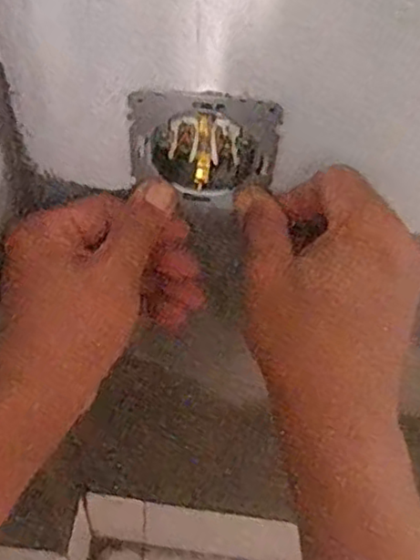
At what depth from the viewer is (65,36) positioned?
0.292 metres

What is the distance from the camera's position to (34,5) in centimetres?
28.1

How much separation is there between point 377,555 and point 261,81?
0.654ft

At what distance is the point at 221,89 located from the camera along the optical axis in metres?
0.302

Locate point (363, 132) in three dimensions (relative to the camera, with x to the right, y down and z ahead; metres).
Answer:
(0.069, -0.068, 0.314)

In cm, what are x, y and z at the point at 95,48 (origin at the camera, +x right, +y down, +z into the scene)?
(-5.1, -10.3, 29.6)

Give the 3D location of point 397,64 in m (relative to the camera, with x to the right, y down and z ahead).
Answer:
(0.078, -0.091, 0.291)

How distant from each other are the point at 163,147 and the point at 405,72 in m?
0.119

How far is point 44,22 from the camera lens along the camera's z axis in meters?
0.287

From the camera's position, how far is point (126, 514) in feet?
2.249

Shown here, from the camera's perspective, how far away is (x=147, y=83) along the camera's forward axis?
11.95 inches

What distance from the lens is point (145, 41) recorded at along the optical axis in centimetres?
29.0

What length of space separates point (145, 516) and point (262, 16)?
54.7 cm

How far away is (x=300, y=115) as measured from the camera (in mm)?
309

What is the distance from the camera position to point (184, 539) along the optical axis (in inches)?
27.15

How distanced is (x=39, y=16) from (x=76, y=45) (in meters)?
0.020
